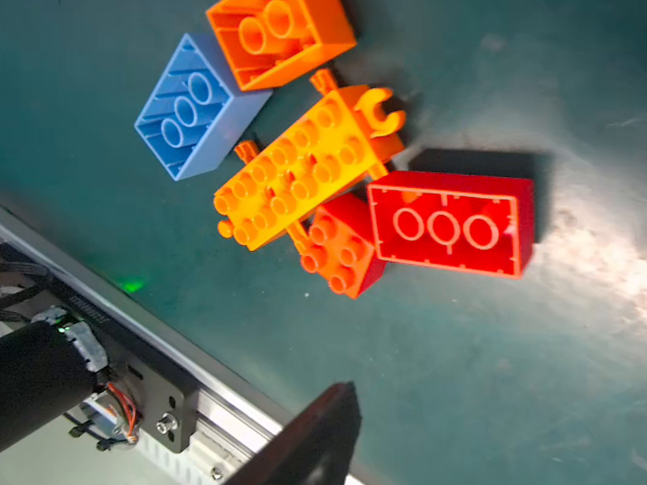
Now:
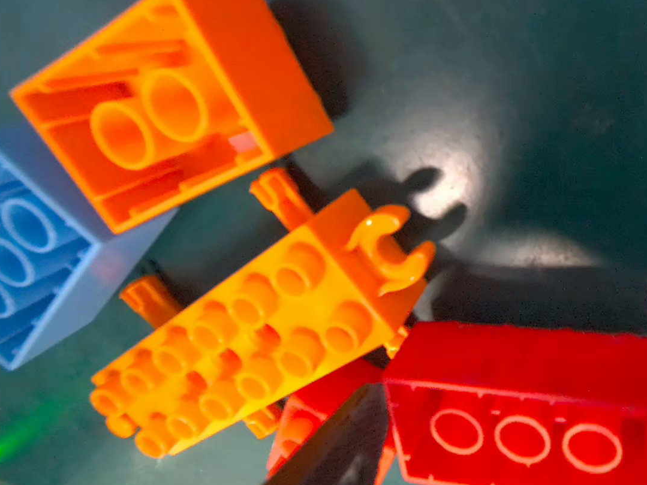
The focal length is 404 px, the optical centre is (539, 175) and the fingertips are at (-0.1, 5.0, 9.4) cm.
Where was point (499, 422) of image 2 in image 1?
[431, 216]
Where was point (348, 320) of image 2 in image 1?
[352, 145]
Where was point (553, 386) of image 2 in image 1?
[459, 187]
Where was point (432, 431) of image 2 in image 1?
[394, 224]
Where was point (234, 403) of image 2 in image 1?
[290, 205]
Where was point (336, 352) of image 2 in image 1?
[346, 165]
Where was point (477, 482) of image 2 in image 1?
[418, 259]
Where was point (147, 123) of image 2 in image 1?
[264, 28]
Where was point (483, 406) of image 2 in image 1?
[422, 204]
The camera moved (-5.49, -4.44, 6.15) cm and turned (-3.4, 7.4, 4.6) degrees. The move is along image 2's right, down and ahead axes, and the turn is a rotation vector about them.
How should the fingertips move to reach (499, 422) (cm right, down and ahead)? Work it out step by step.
In image 1: (431, 216)
Lens distortion: small
Without the rotation = (431, 216) rotated by (3.4, -7.4, -4.6) degrees = (376, 204)
Parallax in y = 204 - 422 = -218 px
Pixels from centre = 204 - 175 = 29 px
Depth = (focal length * move down - pixels from centre * move ahead) / parallax = (404 * (-4.44) - 29 * 6.15) / (-218) = (-1793.76 - 178.35) / (-218) = -1972.11 / (-218) = 9.0 cm
Right of the camera ~ -0.9 cm
Down from the camera ~ 5.2 cm
From the fingertips = (right, down, depth) - fingertips = (-0.9, 5.2, 9.0) - (-0.1, 5.0, 9.4) = (-0.8, 0.2, -0.4) cm
Would the fingertips close on that exact spot? yes
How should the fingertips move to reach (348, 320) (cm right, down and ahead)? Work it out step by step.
In image 1: (352, 145)
Lens distortion: small
Without the rotation = (352, 145) rotated by (3.4, -7.4, -4.6) degrees = (280, 136)
Parallax in y = 136 - 320 = -184 px
Pixels from centre = 136 - 175 = -39 px
Depth = (focal length * move down - pixels from centre * move ahead) / parallax = (404 * (-4.44) - (-39) * 6.15) / (-184) = (-1793.76 - (-239.85)) / (-184) = -1553.91 / (-184) = 8.4 cm
Right of the camera ~ -4.0 cm
Down from the camera ~ 2.8 cm
From the fingertips = (right, down, depth) - fingertips = (-4.0, 2.8, 8.4) - (-0.1, 5.0, 9.4) = (-3.9, -2.2, -1.0) cm
Would the fingertips close on that exact spot? no
